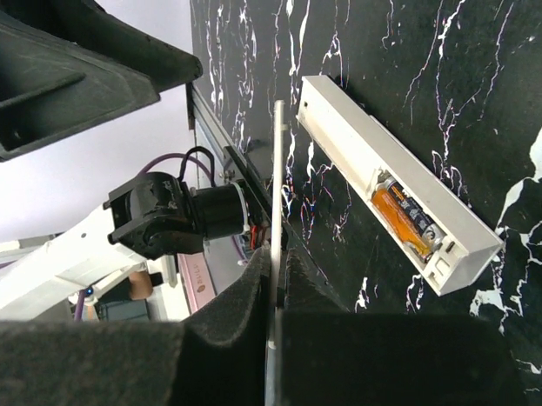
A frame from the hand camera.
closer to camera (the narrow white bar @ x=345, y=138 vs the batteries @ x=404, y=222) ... the batteries
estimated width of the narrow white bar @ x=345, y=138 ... 3 cm
